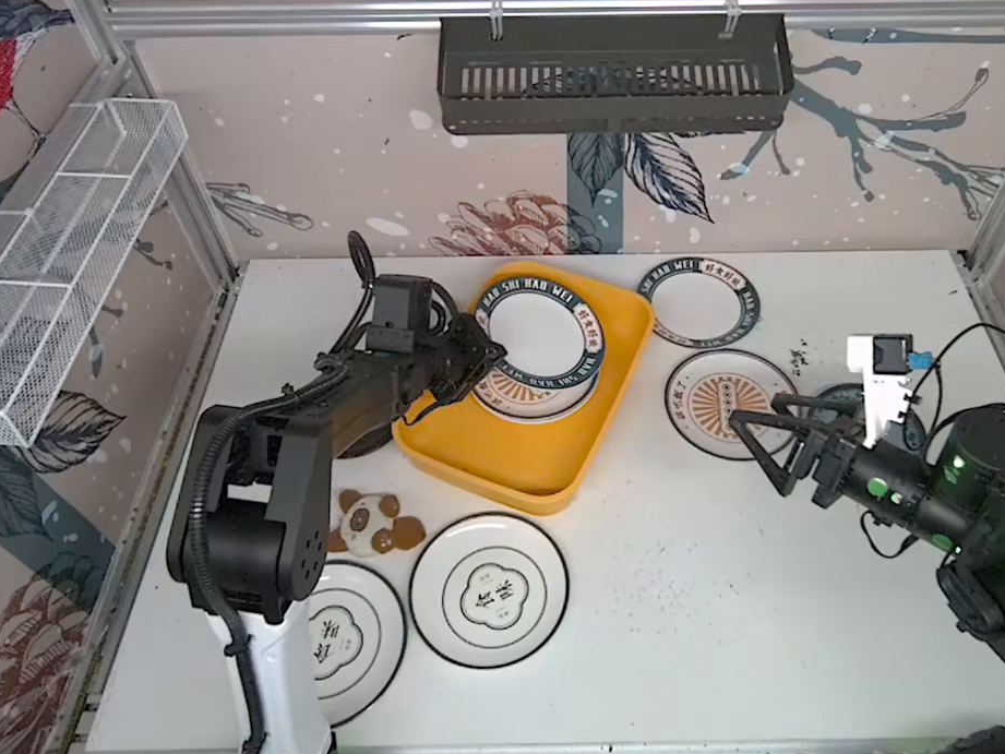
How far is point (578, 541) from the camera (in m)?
0.939
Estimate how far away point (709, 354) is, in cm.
109.9
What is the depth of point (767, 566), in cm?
92.5
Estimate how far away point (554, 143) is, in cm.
112.4
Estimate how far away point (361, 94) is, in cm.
105.7
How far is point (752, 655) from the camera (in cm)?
86.1
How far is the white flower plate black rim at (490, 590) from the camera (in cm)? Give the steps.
Real size ≈ 18.1 cm
Opposite edges: (433, 533), (546, 646)
Size in pixels = √((546 - 433)² + (646 - 533)²) = 160 px
Focal length ≈ 790 px
Depth = focal length · real size / size in pixels = 790 · 18.1 / 160 = 89.4 cm
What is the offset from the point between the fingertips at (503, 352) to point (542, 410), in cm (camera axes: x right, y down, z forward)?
5.0, 7.5, 1.5
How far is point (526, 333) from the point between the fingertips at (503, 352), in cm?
9.9
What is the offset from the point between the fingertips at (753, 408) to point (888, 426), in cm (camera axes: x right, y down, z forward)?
9.5, 0.8, -6.5
